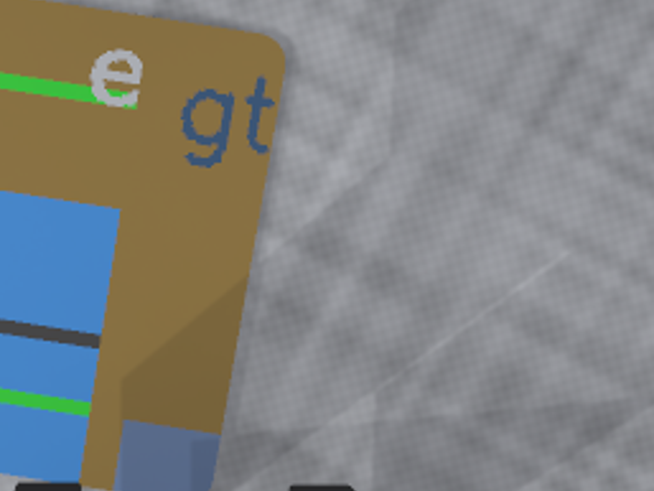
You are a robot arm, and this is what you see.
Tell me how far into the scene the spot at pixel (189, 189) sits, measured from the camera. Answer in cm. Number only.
15.0
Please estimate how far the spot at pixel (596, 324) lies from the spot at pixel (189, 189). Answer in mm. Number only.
48
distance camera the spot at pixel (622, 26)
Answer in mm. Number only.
153
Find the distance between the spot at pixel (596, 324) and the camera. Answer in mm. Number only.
158
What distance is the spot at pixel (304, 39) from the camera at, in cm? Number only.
15.0
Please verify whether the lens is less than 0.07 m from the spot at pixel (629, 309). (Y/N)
N.
